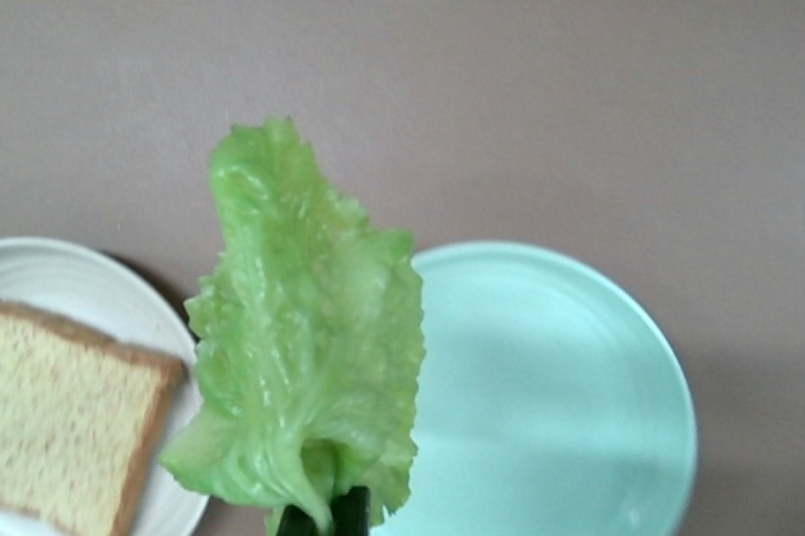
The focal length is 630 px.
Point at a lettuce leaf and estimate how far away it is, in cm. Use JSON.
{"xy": [306, 318], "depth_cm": 14.0}
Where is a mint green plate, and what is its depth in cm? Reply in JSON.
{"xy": [554, 468], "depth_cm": 32.8}
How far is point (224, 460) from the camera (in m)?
0.143
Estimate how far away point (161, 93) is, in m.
0.335
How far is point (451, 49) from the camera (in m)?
0.320
